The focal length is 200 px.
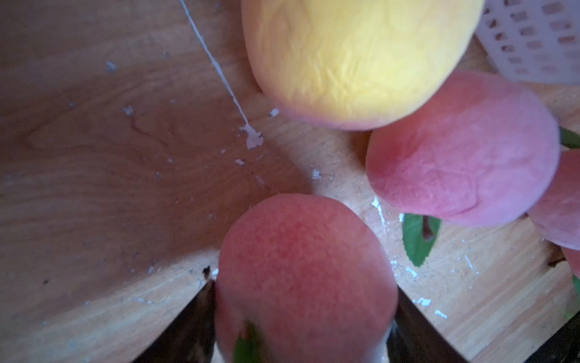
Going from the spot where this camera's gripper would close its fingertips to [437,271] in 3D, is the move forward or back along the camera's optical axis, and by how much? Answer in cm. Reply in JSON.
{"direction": "forward", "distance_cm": 7.9}

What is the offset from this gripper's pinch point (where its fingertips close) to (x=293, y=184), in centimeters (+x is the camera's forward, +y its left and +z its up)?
(2.8, 0.0, 4.5)

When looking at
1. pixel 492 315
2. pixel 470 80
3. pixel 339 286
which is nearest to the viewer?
pixel 339 286

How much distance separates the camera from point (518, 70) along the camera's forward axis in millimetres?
140

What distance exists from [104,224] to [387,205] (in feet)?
0.548

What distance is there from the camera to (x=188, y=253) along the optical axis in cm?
11.1

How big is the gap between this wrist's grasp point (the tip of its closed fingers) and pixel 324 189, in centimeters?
5.8

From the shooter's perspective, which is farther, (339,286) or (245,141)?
(245,141)

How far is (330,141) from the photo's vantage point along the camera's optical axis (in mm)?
126

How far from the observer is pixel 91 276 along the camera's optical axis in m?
0.100

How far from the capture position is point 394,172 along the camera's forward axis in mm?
96

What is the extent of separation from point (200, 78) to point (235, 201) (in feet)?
0.201

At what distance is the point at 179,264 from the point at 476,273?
252mm

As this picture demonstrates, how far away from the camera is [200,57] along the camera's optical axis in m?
0.098

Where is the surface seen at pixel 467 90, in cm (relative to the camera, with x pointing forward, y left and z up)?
(8.3, -7.1, 3.3)

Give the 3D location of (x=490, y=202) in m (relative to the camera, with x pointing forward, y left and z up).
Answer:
(0.081, -0.078, -0.010)

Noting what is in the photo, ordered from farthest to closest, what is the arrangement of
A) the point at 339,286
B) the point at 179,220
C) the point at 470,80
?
the point at 179,220 → the point at 470,80 → the point at 339,286

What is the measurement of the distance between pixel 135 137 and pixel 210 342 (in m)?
0.093

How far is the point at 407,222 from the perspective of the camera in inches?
4.71

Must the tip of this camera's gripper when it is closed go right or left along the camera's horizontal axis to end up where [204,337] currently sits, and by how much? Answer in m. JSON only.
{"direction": "left", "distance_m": 0.036}

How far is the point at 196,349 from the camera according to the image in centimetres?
7.7

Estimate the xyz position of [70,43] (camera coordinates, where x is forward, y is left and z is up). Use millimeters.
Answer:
(84, 93, 51)

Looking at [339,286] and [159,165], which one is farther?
[159,165]

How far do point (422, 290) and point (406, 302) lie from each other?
126 mm

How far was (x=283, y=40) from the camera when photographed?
0.055 metres

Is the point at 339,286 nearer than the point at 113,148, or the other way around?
the point at 339,286
